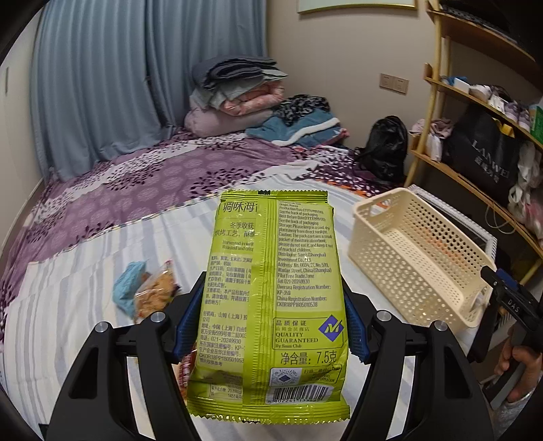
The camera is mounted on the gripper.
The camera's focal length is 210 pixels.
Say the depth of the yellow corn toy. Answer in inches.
No yellow corn toy in view, so I can't say.
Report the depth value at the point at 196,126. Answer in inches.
approx. 47.7 inches
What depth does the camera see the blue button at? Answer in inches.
I don't see a blue button.
